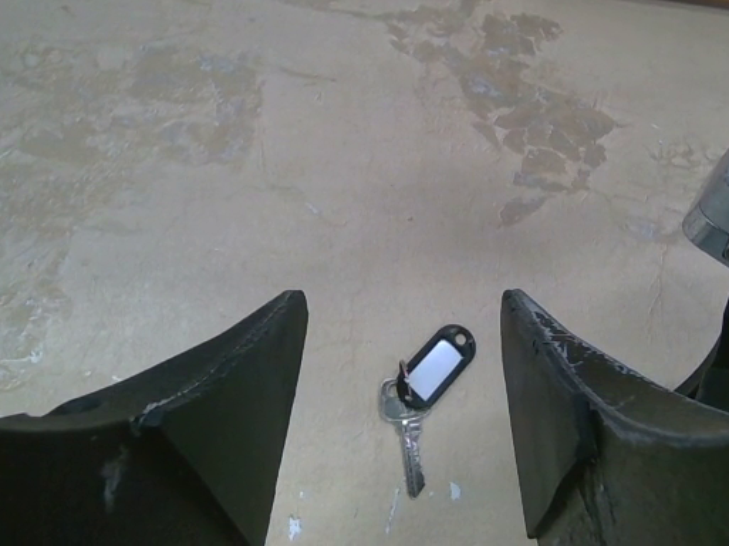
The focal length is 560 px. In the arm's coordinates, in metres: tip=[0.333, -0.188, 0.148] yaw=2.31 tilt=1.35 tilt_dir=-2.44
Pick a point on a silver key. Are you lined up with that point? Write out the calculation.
Silver key: at (405, 418)
Where the gripper would land if it went straight down: (364, 398)
Gap right in the image: about 0.019 m
Gap up in the image: about -0.009 m
Image right, in the arm's axes = (cos(yaw), sin(yaw)) = (cos(2.31), sin(2.31)) = (-0.674, 0.739)
Image up, in the arm's axes = (-sin(yaw), cos(yaw)) = (-0.739, -0.674)
Move = gap right * image right + gap up * image up = 0.019 * (-0.674, 0.739) + (-0.009) * (-0.739, -0.674) = (-0.006, 0.020) m
New position = tip + move = (0.333, -0.188) + (-0.006, 0.020) = (0.327, -0.168) m
Length of the move = sqrt((-0.006)^2 + 0.020^2) = 0.021 m
Lined up (within 0.02 m)? 0.021 >= 0.02, so no
